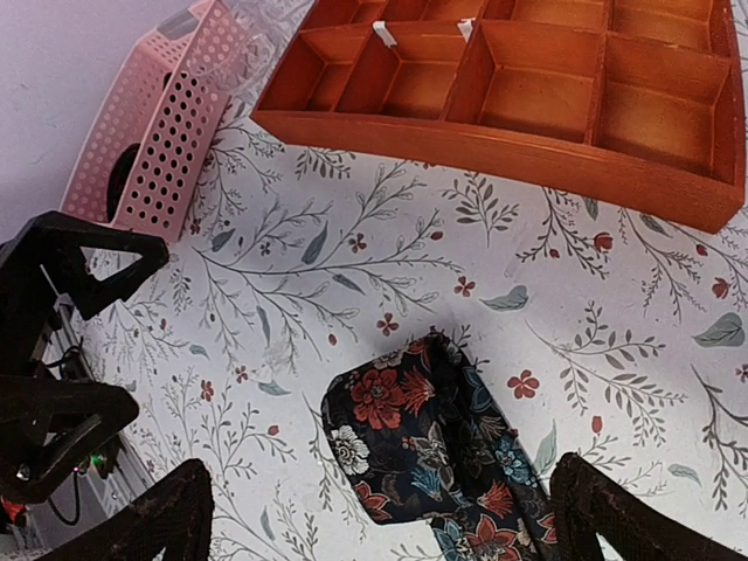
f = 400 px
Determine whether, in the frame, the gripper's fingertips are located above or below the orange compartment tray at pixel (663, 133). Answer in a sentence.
The gripper's fingertips appear below the orange compartment tray at pixel (663, 133) in the frame.
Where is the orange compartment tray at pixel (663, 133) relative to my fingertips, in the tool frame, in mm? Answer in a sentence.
Using the gripper's own axes, the move from the fingertips to the orange compartment tray at pixel (663, 133) is 179 millimetres right, 86 millimetres up and 150 millimetres forward.
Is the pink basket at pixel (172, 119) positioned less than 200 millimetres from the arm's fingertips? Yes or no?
No
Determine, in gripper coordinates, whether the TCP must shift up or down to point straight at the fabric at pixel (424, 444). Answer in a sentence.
In the tool frame, pointing straight at the fabric at pixel (424, 444) requires the gripper to move down.
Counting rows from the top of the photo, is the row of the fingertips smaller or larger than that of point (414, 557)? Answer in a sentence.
The row number is smaller for the fingertips.
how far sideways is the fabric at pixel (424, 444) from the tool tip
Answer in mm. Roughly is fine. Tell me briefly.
Just about 21 millimetres right.
